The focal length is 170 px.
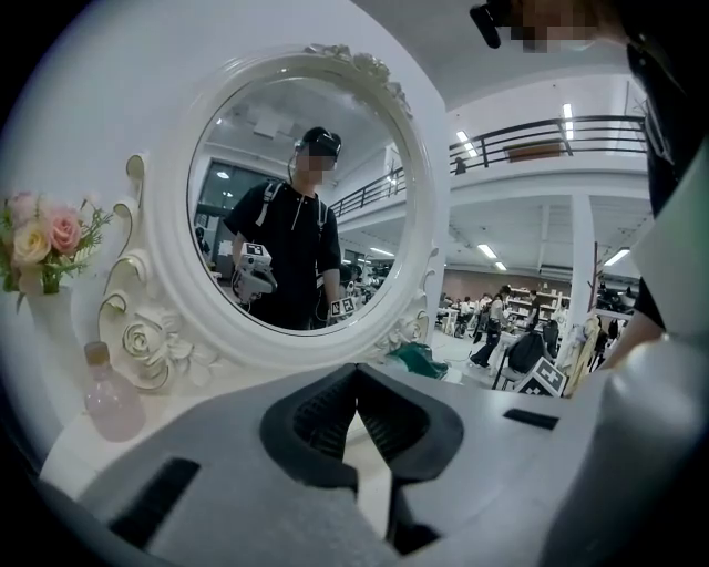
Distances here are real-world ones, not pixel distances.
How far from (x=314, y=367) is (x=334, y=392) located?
7.85 inches

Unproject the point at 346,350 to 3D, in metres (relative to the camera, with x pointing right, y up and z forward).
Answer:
(-0.014, -0.122, 0.286)

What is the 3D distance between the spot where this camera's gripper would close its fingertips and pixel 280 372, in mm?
188

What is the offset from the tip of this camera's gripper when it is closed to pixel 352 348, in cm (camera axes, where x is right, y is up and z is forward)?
(-1.0, -6.8, 18.5)

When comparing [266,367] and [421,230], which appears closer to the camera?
[266,367]

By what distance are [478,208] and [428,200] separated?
267.9 cm

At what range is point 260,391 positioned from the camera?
0.063 meters

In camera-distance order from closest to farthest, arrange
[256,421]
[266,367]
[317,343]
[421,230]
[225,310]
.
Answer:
[256,421]
[225,310]
[266,367]
[317,343]
[421,230]

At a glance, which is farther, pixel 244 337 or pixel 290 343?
pixel 290 343

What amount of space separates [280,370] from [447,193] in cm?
71.9

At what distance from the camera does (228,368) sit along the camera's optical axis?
193 mm

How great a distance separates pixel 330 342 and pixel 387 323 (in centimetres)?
12.7

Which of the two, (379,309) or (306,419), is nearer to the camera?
(306,419)

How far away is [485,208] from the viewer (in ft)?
6.861

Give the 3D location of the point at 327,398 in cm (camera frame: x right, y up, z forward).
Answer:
(-1.3, -5.8, 7.4)

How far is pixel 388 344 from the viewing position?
14.64 inches

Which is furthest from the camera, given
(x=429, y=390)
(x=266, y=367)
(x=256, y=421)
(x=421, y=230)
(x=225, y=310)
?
(x=421, y=230)

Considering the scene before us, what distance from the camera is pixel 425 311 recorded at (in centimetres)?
43.8

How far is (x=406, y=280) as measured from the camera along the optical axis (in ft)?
1.239

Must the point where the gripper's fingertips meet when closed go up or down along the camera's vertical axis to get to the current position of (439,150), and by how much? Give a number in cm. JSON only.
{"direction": "up", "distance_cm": 54.3}

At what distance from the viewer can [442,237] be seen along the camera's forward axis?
51.3 cm

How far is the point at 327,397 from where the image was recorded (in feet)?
0.242

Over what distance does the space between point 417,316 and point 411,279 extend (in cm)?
11.2

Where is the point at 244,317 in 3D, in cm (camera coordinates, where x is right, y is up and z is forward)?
(-15.6, -5.0, 21.0)

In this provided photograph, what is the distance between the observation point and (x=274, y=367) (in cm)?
21.7

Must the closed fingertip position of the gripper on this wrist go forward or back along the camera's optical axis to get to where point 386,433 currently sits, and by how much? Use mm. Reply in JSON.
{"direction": "back", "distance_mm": 39}

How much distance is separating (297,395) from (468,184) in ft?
9.771
